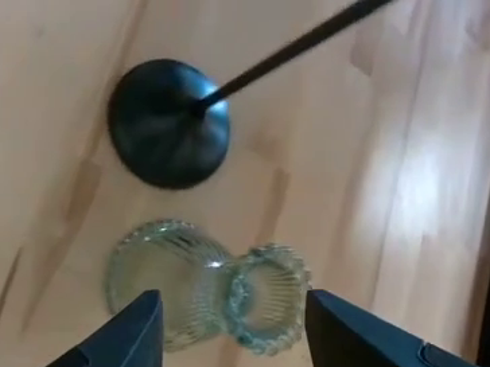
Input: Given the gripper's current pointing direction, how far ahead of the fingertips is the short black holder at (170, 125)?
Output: 5.0 inches
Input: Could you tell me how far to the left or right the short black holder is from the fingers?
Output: left 1.0 inches
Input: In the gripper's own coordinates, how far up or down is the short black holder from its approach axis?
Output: up 1.3 inches
